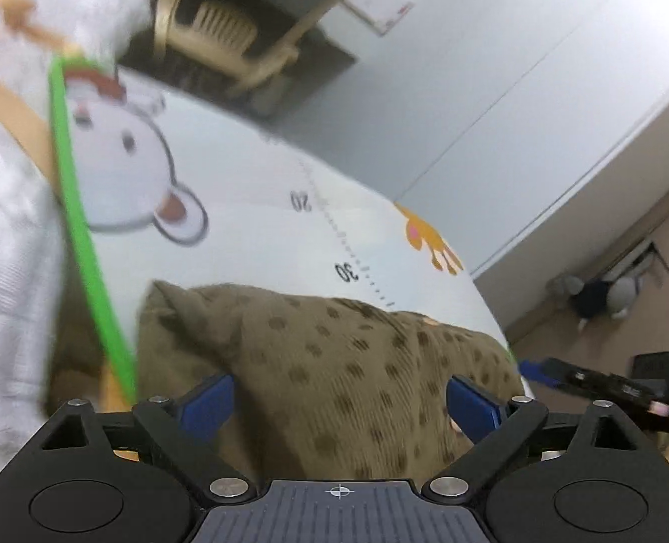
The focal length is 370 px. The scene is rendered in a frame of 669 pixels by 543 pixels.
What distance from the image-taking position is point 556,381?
0.294m

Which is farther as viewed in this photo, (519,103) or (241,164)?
(519,103)

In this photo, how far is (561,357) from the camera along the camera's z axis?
1.143 metres

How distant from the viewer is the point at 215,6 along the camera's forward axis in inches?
32.62

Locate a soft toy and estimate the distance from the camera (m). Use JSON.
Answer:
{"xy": [602, 293], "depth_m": 1.025}

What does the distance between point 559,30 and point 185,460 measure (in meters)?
1.300

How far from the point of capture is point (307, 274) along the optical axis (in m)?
0.338

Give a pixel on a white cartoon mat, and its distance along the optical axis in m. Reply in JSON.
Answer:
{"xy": [248, 198], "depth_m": 0.346}

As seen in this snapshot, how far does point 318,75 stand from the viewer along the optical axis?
170.9 centimetres

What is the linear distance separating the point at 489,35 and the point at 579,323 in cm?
105.5

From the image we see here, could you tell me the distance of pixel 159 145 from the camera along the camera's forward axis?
293mm

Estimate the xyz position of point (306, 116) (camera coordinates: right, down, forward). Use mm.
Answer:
(-136, -752, 1705)

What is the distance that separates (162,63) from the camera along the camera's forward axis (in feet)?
2.890

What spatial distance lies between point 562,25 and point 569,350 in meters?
1.107

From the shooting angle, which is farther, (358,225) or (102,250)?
(358,225)

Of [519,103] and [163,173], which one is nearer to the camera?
[163,173]

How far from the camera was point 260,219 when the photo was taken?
341 millimetres

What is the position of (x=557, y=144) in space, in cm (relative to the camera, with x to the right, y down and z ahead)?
(57.9, -33.9, 81.1)

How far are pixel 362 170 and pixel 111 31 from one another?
1027 millimetres
